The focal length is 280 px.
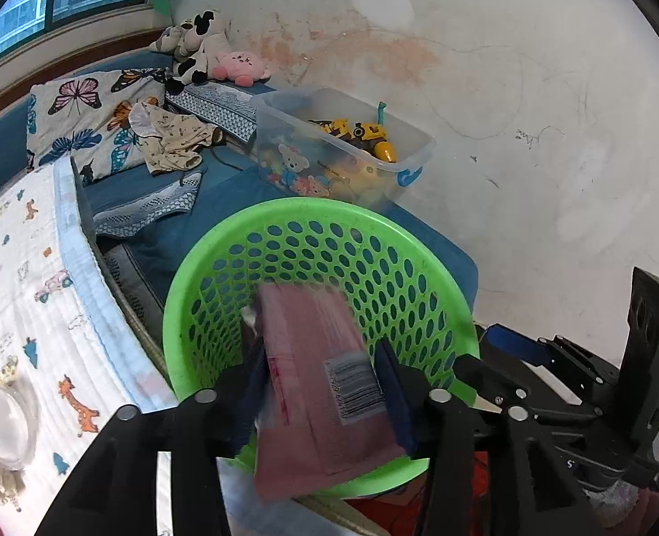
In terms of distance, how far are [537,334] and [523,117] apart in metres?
0.731

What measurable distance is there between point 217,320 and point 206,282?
6.6cm

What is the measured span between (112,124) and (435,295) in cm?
106.9

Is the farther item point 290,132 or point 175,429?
point 290,132

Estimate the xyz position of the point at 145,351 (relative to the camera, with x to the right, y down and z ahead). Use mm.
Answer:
(-131, 59, 159)

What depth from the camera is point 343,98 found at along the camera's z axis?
2.471ft

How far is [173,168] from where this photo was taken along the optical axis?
710 mm

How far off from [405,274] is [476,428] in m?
0.246

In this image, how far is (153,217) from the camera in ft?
1.908

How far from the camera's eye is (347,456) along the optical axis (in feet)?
0.284

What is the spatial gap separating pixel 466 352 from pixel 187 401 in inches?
9.35

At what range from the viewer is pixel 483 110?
552 millimetres

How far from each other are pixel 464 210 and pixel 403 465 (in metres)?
0.757

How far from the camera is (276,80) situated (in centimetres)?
84.7

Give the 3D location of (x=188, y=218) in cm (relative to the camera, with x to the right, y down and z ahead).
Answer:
(-35.1, -12.5, 62.0)

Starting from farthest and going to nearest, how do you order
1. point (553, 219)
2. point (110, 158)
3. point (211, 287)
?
point (110, 158), point (553, 219), point (211, 287)

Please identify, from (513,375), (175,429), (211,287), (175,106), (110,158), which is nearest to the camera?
(175,429)

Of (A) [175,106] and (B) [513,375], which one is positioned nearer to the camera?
(B) [513,375]

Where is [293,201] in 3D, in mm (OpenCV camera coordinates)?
(-35, -67, 270)

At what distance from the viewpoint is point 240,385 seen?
0.084m

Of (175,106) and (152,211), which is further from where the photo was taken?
(175,106)

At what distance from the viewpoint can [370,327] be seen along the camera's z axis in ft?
1.216

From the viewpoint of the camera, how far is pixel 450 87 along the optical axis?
1.859 feet
